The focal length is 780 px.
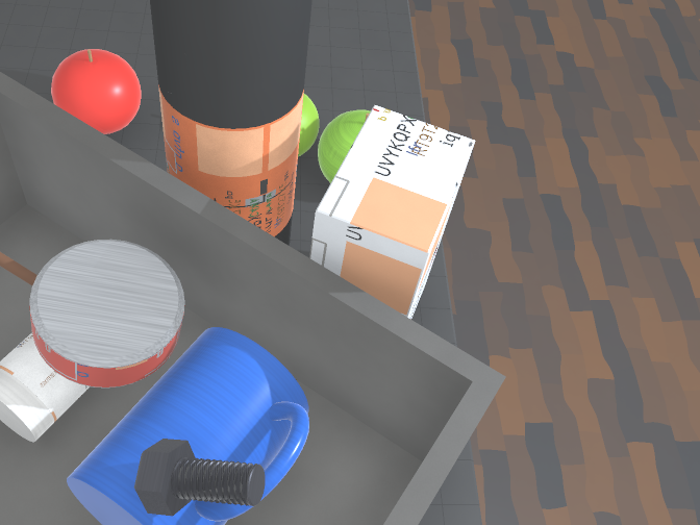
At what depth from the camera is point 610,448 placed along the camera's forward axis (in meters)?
1.432

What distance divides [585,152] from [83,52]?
151.1 cm

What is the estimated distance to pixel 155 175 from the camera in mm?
465

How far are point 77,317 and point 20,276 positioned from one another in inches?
2.64

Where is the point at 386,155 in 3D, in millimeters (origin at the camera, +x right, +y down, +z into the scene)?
(21, -61, 447)

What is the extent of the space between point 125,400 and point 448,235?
1.245 meters

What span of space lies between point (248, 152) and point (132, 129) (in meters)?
0.224

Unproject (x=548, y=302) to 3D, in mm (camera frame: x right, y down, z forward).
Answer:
(412, 83, 1612)

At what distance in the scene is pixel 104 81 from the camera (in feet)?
1.950

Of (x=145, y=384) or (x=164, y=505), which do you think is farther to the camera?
(x=145, y=384)

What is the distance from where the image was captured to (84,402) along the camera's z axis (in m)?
0.499

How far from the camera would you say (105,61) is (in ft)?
1.974

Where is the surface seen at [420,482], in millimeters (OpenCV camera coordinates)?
(34, 105, 371)

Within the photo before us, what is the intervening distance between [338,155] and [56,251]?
218 mm

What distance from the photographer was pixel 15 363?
0.457 m

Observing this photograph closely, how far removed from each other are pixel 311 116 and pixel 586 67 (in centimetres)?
167.0

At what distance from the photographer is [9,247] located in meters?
0.561

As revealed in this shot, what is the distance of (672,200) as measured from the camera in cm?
183.1

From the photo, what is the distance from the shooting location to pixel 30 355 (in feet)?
1.510
